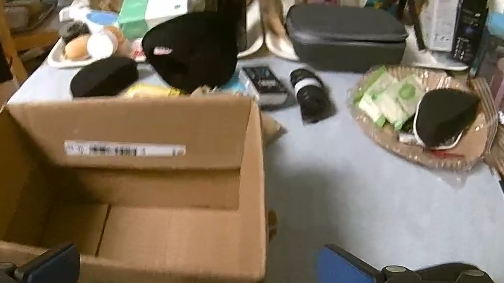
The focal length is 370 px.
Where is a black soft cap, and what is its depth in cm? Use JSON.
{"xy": [106, 76], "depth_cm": 56.3}
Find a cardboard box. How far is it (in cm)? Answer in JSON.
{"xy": [166, 225], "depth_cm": 41.4}
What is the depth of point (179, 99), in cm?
31.4
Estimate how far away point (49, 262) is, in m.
0.103
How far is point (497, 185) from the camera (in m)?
0.397
